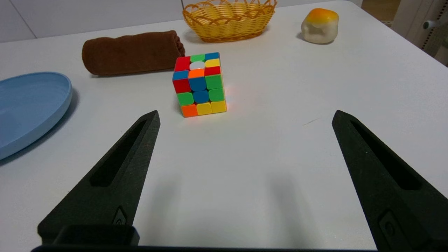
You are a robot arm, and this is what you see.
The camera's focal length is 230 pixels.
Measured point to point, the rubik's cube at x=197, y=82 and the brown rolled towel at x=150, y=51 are 147 mm apart.
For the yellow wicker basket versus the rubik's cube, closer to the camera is the rubik's cube.
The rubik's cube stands 57 mm high.
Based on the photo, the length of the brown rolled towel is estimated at 168 mm.
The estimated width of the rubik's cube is 56 mm.
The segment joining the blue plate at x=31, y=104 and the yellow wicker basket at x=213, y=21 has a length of 328 mm.
